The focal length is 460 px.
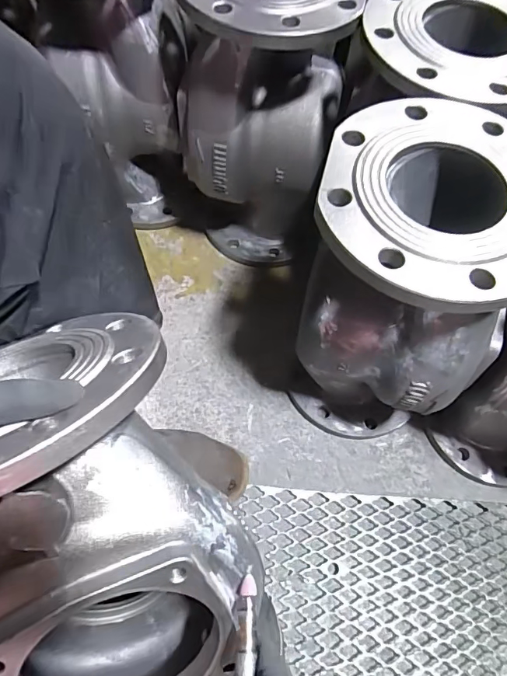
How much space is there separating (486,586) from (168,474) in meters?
0.487

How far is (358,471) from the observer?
24.65 inches

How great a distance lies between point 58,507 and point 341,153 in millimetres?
341

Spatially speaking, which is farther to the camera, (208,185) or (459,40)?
(208,185)

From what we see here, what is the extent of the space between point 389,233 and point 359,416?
0.350 metres

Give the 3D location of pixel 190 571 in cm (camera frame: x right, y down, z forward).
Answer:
(-4.0, 15.1, 28.5)

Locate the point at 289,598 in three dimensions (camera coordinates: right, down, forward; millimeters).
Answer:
(45, 329, 545)

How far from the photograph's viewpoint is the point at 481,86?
43.5 centimetres

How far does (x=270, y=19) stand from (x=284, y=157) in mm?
151

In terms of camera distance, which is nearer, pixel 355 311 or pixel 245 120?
pixel 355 311

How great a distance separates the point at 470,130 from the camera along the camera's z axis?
410mm

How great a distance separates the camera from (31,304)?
0.371m

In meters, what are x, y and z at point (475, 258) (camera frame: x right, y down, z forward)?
(0.167, -0.059, 0.342)

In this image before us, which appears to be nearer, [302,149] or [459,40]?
[459,40]

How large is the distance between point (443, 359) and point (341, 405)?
24.7cm

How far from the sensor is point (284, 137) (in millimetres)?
593

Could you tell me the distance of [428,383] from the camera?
449 mm

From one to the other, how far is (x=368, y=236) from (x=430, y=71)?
211 mm

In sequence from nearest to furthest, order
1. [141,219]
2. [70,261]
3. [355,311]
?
1. [70,261]
2. [355,311]
3. [141,219]

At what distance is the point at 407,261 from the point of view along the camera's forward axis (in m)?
0.342

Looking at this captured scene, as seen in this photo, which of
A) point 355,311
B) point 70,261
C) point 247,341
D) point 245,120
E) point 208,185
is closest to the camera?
point 70,261

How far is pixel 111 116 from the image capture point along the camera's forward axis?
2.202ft

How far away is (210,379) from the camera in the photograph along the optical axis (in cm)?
69.4
